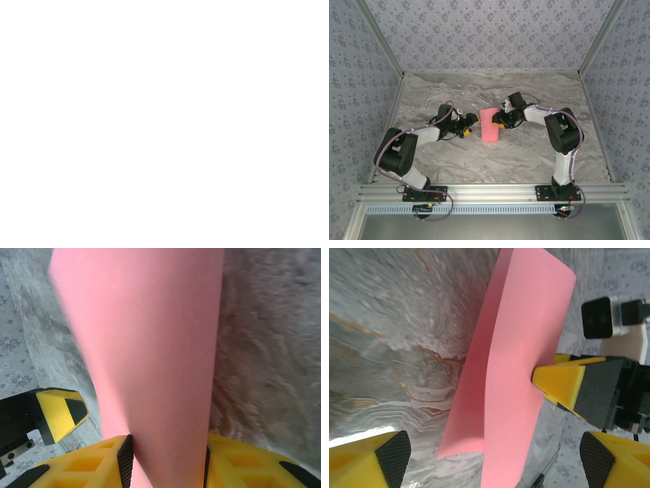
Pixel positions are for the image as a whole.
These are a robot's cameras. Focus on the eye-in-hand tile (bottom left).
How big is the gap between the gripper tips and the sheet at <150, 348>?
50 mm
